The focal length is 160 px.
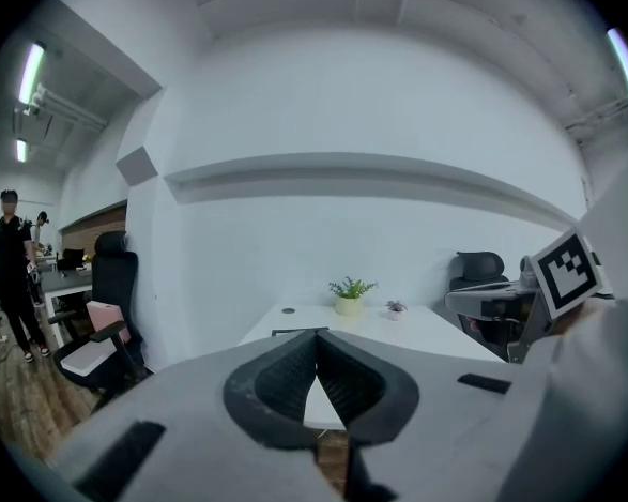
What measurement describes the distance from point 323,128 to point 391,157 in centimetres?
34.0

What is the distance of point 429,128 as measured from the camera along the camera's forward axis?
600 mm

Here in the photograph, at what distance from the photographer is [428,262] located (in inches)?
30.40

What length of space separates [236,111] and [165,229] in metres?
0.826

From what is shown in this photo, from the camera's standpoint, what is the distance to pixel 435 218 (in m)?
0.764

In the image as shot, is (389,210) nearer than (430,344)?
No

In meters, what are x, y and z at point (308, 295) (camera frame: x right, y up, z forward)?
(-0.028, -0.237, 0.829)

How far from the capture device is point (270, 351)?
77 mm

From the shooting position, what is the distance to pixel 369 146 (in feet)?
2.061

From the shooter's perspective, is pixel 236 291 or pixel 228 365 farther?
pixel 236 291

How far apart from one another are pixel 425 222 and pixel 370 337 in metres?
0.672

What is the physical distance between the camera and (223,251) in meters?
0.869

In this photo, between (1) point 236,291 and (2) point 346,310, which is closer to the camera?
(2) point 346,310

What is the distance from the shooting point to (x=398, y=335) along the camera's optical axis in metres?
0.505

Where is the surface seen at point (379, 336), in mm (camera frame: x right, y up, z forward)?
(230, -303, 507)

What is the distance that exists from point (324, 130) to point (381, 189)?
1.361 ft

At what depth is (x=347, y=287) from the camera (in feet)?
2.426

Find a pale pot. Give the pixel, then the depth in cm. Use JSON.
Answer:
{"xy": [348, 307], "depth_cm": 69.1}
